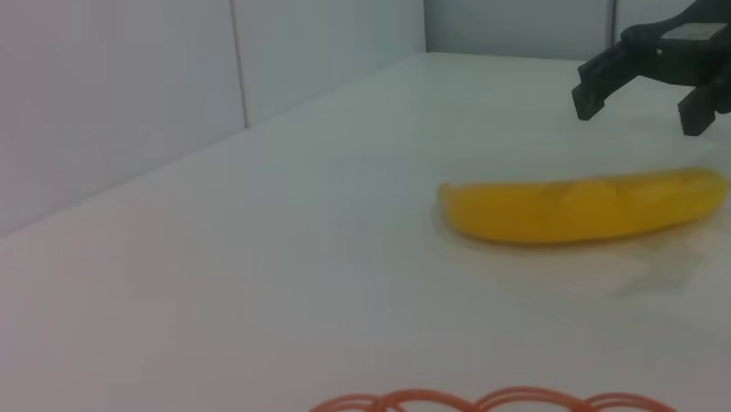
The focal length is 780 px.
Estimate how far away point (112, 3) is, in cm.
56.9
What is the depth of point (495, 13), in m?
0.99
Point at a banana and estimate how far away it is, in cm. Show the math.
Position in the image: (584, 204)
Edge pixels: (442, 217), (724, 200)
Apparent size = sqrt((724 - 442)^2 + (217 - 200)^2) = 283 px
True size: about 17.5 cm
Distance from the camera = focal length * true size / apparent size = 780 * 17.5 / 283 = 48.2 cm
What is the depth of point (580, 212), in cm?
45.4
